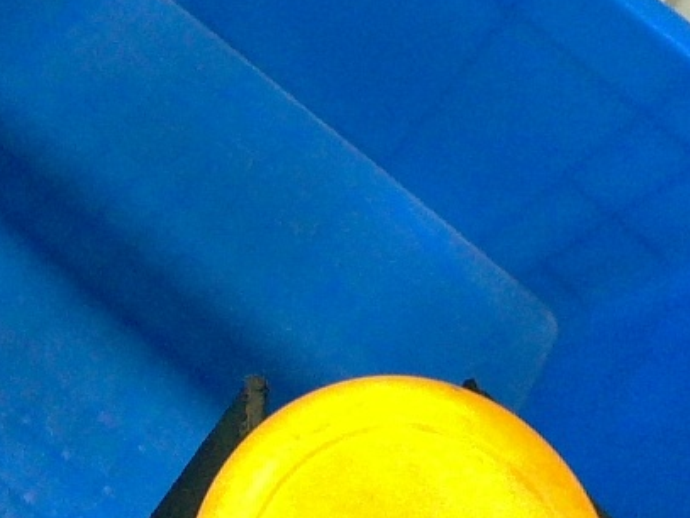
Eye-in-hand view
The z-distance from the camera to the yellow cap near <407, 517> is 6.5 cm.
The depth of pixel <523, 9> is 25.8 cm.
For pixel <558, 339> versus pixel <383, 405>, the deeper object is pixel <558, 339>.
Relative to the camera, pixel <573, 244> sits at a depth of 32.7 cm.
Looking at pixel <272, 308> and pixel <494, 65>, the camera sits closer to pixel <494, 65>.
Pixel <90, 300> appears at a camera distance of 29.8 cm.
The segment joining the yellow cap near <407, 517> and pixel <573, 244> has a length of 28.3 cm.
